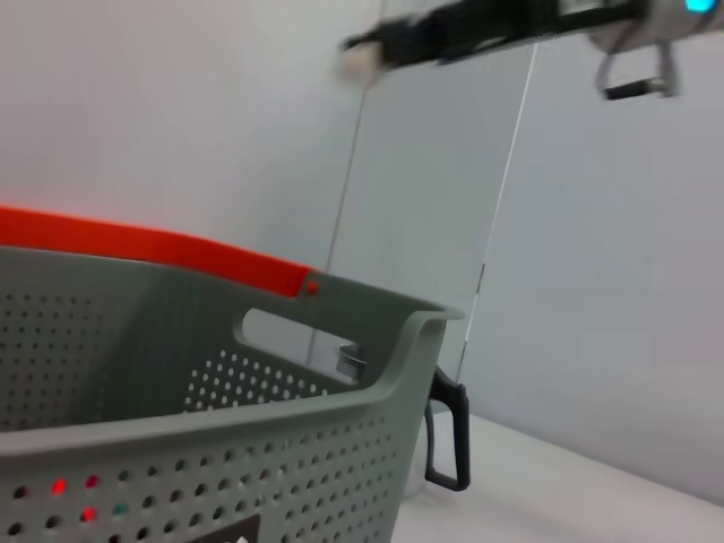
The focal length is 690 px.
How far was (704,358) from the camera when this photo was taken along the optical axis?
833 millimetres

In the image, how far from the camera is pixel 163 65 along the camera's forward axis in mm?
479

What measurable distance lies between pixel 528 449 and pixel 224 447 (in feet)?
2.324

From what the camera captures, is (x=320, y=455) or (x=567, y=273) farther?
(x=567, y=273)

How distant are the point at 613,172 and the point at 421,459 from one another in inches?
19.45

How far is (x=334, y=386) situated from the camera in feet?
1.426

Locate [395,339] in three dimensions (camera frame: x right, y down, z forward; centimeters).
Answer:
(2.4, 3.7, 40.4)

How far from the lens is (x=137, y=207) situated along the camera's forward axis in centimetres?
48.7

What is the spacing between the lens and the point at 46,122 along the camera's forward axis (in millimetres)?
425

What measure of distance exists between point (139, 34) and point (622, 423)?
72.8 cm

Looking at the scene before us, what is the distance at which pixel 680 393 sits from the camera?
84.6 cm

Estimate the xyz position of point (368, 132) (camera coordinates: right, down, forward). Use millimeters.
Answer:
(13, -141, 674)

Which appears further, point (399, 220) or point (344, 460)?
point (399, 220)

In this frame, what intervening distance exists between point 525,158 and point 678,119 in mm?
194

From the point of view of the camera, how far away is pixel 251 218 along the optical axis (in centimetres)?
57.5

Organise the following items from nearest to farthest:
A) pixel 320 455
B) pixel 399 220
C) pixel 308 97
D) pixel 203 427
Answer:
pixel 203 427 < pixel 320 455 < pixel 308 97 < pixel 399 220

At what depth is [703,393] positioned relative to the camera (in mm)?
832

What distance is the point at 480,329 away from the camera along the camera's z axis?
99.0cm

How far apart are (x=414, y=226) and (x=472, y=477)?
0.281 metres

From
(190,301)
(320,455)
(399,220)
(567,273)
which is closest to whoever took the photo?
(320,455)

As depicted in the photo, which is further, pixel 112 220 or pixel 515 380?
pixel 515 380

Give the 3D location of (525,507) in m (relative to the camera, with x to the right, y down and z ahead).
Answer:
(0.162, 0.220, 0.661)

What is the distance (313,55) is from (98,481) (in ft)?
1.530
